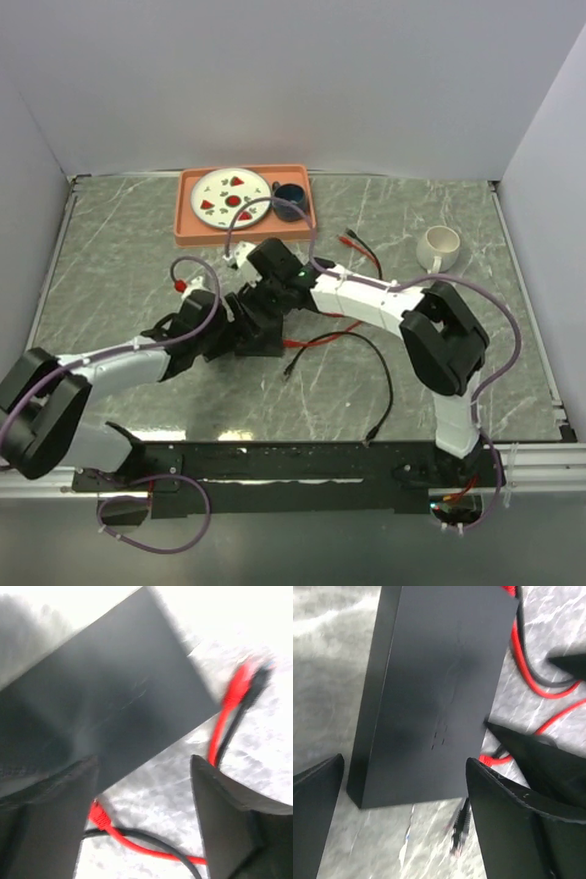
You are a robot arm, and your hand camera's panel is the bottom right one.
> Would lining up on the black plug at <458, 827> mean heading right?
Yes
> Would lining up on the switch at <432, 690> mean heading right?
Yes
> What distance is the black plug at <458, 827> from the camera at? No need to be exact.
229 mm
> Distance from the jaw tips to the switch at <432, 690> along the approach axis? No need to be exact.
36 mm
